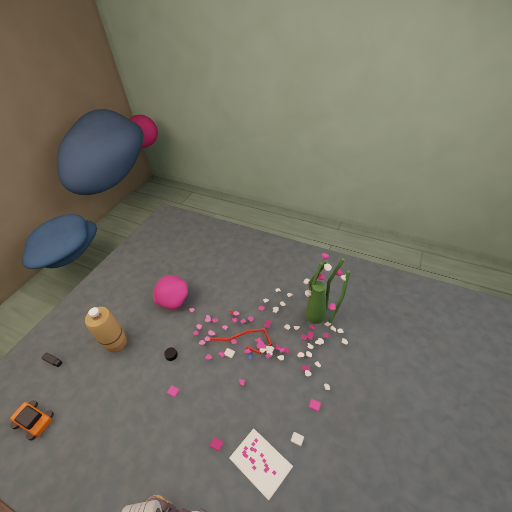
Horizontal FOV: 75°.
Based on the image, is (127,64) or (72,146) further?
(127,64)

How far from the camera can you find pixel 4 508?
1216 millimetres

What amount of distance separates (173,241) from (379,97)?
173.4cm

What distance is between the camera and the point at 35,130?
264.9 cm

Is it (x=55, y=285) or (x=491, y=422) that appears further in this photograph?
(x=55, y=285)

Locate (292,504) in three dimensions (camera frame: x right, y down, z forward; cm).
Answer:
(12.8, 87.1, 117.4)

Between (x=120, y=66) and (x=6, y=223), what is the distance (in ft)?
5.710

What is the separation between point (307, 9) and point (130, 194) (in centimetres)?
253.1

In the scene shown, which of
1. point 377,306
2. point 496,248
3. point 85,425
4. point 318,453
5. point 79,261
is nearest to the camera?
point 318,453

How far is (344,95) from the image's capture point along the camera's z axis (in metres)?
2.436

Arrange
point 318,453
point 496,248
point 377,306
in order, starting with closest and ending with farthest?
point 318,453
point 377,306
point 496,248

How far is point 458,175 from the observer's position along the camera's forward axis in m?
2.468

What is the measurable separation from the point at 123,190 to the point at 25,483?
2.928 m

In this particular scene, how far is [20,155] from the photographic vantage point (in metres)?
2.600

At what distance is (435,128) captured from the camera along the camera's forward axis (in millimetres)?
2321

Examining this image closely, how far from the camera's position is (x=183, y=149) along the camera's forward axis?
350.5cm

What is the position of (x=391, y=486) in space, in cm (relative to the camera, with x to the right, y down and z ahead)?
(48.2, 82.1, 119.3)

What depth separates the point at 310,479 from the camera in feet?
4.008

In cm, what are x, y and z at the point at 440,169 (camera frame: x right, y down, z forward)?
(137.4, -64.4, 249.5)

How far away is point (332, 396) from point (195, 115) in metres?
2.722

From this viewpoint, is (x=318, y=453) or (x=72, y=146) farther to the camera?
(x=72, y=146)

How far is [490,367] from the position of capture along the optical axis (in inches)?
57.62

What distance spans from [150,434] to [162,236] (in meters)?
1.193
